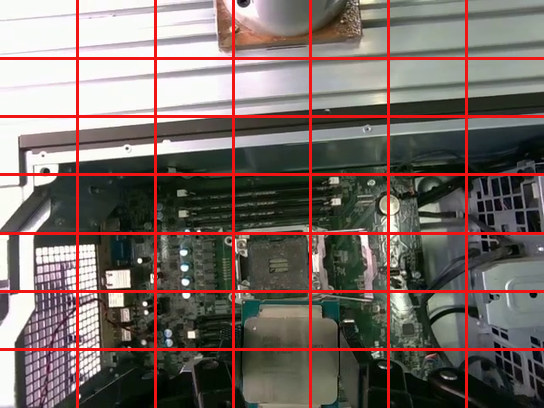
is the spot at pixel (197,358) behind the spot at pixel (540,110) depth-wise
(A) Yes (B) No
(A)
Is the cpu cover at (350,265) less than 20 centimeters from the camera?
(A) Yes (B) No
(B)
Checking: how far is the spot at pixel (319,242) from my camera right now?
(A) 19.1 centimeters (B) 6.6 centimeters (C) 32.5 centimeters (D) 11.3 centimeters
(C)
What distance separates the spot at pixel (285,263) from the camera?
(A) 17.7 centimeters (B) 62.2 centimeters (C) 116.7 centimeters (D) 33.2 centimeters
(D)
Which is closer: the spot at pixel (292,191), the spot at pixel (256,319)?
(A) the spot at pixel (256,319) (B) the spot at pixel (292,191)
(A)
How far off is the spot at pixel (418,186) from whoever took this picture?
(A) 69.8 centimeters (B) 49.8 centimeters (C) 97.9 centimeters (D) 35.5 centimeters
(D)
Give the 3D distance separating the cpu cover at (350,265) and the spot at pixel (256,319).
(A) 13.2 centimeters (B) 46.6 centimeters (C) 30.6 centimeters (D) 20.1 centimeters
(D)
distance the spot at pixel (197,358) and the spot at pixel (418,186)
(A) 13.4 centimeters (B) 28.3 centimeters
(B)
